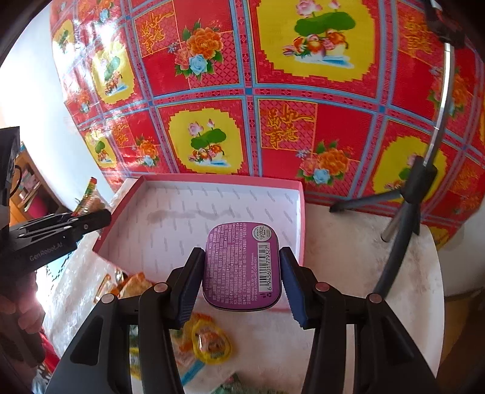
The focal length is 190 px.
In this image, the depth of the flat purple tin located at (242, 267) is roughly 10.3 cm.
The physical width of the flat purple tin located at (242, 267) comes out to 4.4 cm.
